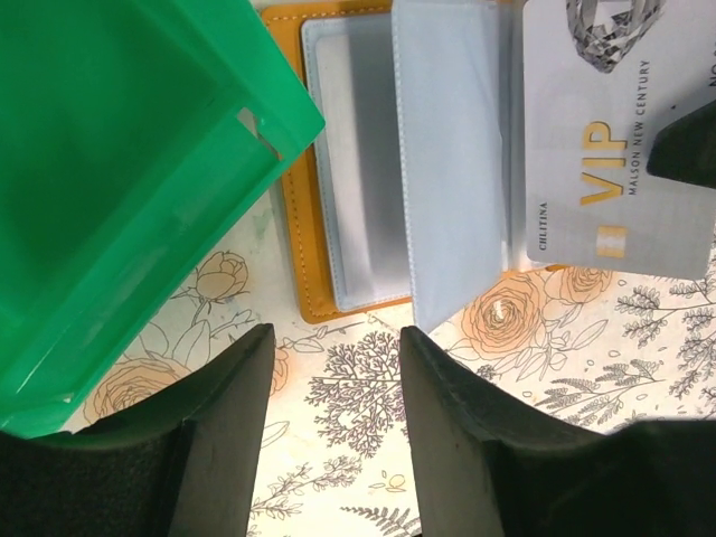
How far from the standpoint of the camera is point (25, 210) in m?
0.14

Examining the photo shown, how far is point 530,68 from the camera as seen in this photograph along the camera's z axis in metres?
0.14

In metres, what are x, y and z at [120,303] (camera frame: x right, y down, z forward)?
(-0.062, 0.009, 0.123)

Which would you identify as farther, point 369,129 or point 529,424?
point 369,129

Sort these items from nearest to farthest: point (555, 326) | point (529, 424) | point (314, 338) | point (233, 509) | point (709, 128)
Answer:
point (529, 424)
point (233, 509)
point (709, 128)
point (314, 338)
point (555, 326)

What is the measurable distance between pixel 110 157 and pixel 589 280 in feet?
0.63

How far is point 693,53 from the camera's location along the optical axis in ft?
0.41

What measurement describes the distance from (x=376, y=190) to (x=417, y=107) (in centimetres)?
4.4

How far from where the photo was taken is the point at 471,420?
78 millimetres

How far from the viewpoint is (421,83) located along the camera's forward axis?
131mm

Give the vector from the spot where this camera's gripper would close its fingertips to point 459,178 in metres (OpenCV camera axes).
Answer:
(0.038, -0.048, 0.001)

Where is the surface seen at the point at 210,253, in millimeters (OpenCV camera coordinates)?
(-50, -5, 162)

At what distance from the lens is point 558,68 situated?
0.14m

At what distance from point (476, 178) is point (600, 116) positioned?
39mm

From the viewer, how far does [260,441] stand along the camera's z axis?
4.90 inches

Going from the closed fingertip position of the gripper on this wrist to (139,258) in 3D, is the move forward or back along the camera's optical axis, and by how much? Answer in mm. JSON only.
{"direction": "back", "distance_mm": 30}

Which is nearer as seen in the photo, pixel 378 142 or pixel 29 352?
pixel 29 352

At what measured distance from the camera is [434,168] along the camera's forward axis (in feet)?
0.46

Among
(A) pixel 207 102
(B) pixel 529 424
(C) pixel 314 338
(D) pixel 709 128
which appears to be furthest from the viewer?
(C) pixel 314 338

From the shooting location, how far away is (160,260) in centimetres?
12.3

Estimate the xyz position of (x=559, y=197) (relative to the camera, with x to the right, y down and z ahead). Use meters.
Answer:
(0.065, -0.023, 0.157)

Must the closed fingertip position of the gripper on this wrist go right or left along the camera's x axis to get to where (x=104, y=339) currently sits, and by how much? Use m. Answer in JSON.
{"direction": "left", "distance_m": 0.061}

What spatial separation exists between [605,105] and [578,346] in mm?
120

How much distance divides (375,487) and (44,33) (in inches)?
8.16

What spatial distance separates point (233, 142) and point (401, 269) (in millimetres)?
89

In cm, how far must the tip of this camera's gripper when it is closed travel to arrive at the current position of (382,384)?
5.9

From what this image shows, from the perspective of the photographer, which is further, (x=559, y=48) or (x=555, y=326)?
(x=555, y=326)
